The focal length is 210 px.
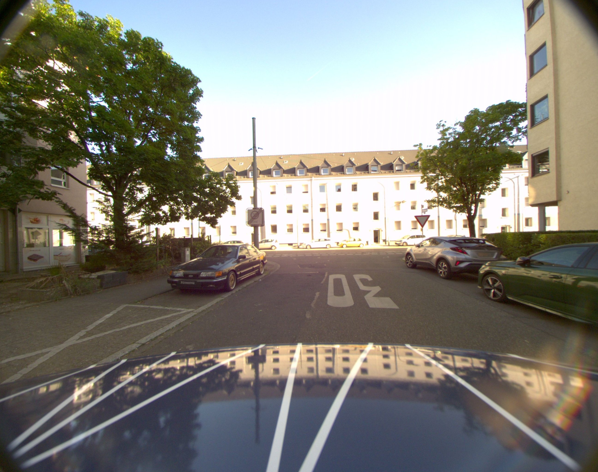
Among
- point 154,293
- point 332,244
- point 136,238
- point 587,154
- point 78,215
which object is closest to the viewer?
point 154,293

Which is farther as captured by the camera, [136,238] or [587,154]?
[587,154]

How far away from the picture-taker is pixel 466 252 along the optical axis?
22.3ft

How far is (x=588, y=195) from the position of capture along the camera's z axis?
9.14 meters

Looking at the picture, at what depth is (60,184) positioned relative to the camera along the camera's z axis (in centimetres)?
1244

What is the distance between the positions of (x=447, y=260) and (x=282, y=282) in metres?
5.85

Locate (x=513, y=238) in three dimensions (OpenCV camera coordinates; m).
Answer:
(9.25, 0.02, 9.09)

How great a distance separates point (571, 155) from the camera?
977 centimetres

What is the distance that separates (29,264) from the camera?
11.1 m

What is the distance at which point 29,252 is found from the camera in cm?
1105

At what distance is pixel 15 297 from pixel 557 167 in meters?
20.8

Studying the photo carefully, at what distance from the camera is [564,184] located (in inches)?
396

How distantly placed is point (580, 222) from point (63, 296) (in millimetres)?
19338

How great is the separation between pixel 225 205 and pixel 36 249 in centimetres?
1044

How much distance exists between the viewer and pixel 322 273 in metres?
9.51

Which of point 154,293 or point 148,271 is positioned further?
point 148,271

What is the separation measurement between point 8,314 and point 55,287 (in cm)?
106

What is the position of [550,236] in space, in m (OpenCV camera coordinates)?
(10.21, -0.06, 8.56)

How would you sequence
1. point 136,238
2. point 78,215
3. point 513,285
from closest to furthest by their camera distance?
point 513,285 < point 136,238 < point 78,215

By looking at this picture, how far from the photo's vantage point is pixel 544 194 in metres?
10.8

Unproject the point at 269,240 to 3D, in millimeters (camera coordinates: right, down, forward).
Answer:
(-4569, 392, 30821)

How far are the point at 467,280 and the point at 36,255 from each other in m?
20.9

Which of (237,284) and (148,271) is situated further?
(148,271)
